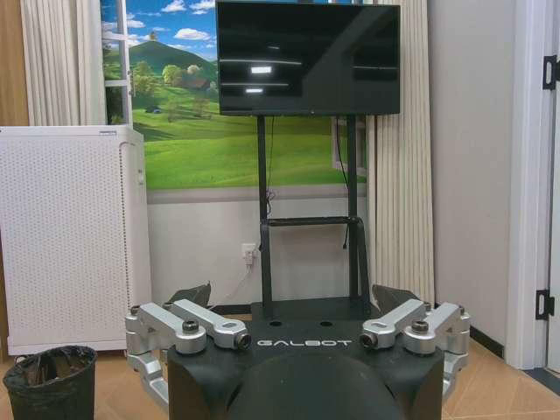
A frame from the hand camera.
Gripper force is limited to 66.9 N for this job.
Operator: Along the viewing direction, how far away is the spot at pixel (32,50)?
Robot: About 176 cm
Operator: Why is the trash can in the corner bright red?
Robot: The trash can is actually black, not red.
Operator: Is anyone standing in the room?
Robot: No, nobody is visible.
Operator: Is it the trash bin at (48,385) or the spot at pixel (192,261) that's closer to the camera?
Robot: The trash bin at (48,385)
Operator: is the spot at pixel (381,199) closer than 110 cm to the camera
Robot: No
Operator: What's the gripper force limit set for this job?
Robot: 66.9 N
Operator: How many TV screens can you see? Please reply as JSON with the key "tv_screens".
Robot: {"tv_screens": 1}
